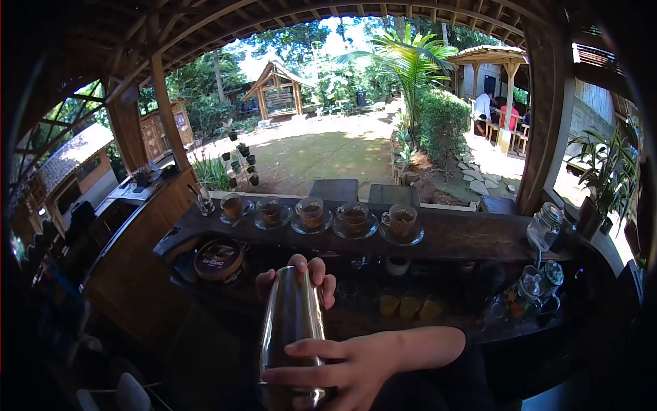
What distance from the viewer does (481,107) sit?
377.7 cm

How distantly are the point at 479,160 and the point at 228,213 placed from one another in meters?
4.16

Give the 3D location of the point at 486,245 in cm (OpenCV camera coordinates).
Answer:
(48.4, 10.8, 52.4)

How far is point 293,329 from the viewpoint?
193mm

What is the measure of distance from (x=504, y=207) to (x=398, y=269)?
3.205 ft

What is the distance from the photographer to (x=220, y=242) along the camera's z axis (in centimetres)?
71.3

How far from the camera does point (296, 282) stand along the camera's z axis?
231mm

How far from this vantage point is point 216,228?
2.382 ft

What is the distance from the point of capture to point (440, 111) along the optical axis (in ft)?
7.42

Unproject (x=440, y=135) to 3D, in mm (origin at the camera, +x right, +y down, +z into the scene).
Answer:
(1500, -1040, 2498)

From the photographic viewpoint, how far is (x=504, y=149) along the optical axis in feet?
10.56

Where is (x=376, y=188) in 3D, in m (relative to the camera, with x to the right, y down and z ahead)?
(0.281, -0.143, 1.312)

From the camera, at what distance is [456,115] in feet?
7.43

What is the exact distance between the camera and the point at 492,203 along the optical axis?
3.499ft
